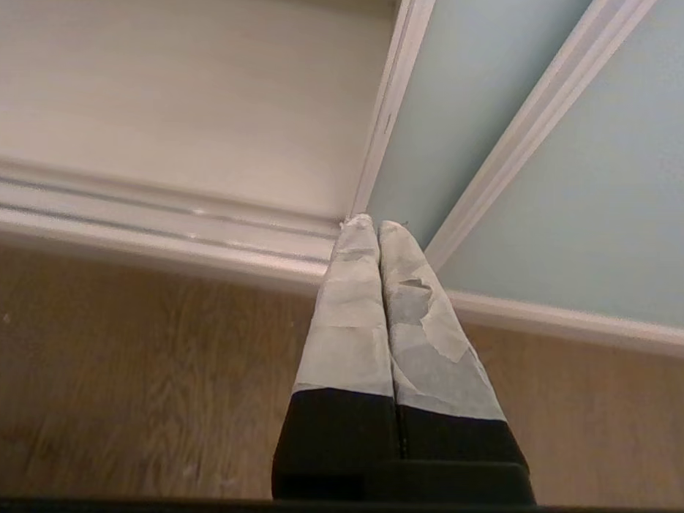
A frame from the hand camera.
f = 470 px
Determine the distance from the surface at <628, 467> to the surface at <440, 223>.
A. 0.314 metres
B. 0.884 metres
C. 0.187 metres
D. 0.527 metres
Answer:
D
Estimate depth: the surface at <96, 303>.
A. 1.357 metres
B. 0.664 metres
C. 2.771 metres
Answer:
B
What's the z-distance of the surface at <594, 497> from the camera?
A. 0.400 metres
B. 0.229 metres
C. 0.699 metres
D. 0.131 metres
Answer:
C
Tell me the distance between the surface at <96, 303> and the surface at <135, 134>.
A. 0.389 metres
B. 0.586 metres
C. 0.884 metres
D. 0.258 metres
Answer:
D
